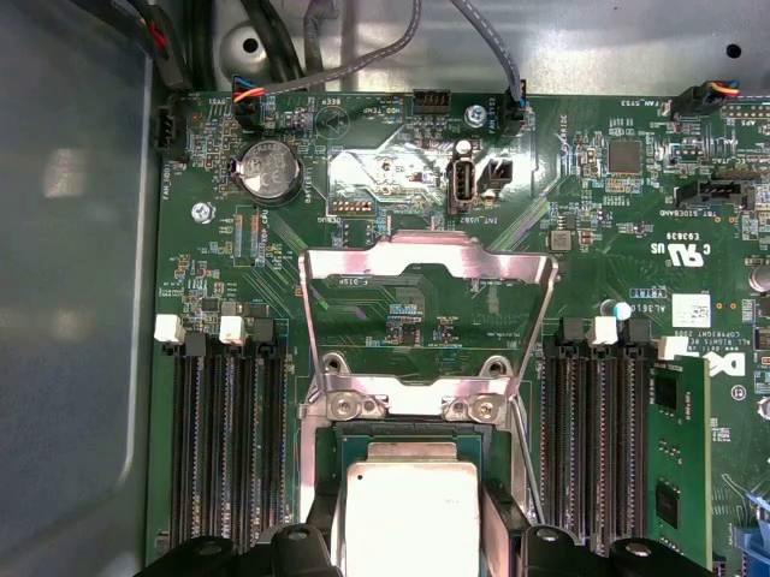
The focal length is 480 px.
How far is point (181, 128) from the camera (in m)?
0.164
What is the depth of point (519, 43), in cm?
18.0
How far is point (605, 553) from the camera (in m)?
0.153
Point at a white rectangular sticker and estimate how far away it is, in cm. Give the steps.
Location: (691, 309)
Opposite edges: (671, 310), (710, 310)
Apparent size = 710 - 671 = 39 px
Real size ≈ 1.3 cm
Distance from the camera = focal length * real size / apparent size = 480 * 1.3 / 39 = 16.0 cm
